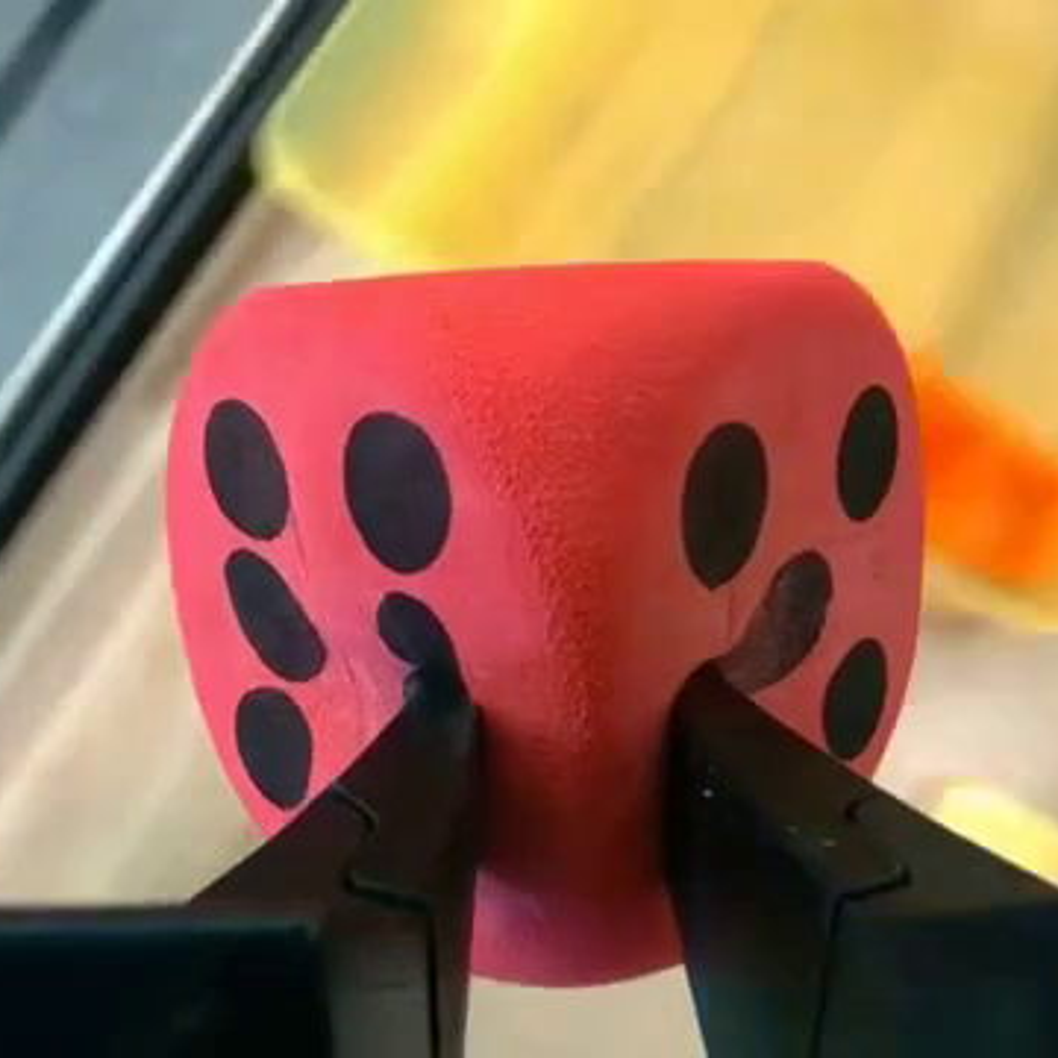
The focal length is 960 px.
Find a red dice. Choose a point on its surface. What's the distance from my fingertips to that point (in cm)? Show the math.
Where the fingertips would meet: at (569, 704), depth ≈ 11.0 cm
Red dice: at (542, 480), depth ≈ 8.5 cm
Forward = object depth − fingertip depth = 8.5 − 11.0 = -2.5 cm
Right of the fingertips ≈ -0.5 cm
Down from the fingertips ≈ -2.4 cm
Straight-line distance = √(forward² + right² + down²) = √((-2.5)² + (-0.5)² + (-2.4)²) = 3.5 cm
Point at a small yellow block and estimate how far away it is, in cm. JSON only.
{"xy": [980, 809], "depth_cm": 25.4}
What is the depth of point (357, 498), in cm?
10.0
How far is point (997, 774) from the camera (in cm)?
26.4
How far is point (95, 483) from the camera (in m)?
0.342
